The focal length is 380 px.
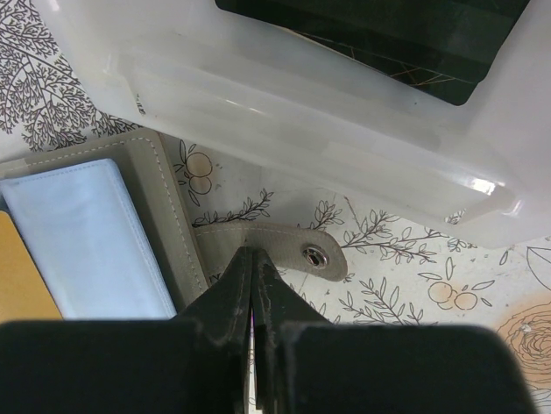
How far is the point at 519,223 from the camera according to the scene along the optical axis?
89 millimetres

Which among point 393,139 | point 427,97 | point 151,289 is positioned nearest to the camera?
point 393,139

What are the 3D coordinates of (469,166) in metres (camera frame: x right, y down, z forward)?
(0.044, -0.009, 0.088)

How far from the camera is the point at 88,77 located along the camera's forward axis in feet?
0.291

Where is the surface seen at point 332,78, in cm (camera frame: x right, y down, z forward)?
(1.8, -4.1, 12.3)

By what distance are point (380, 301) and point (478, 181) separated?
0.259 ft

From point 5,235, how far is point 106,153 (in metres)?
0.052

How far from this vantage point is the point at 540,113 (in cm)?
12.1

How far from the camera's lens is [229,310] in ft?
0.281

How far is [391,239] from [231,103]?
8.5 cm

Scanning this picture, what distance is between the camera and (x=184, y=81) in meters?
0.087

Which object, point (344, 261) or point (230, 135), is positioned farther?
point (344, 261)

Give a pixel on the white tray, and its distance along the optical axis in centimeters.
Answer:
(300,128), 9.0 centimeters

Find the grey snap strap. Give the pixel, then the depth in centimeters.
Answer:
(296, 246), 14.7 centimeters

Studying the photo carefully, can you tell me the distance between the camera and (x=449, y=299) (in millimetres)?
151

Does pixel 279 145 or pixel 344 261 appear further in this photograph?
pixel 344 261

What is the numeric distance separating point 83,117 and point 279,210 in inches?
3.23

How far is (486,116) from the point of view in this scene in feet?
0.401

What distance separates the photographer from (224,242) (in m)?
0.150
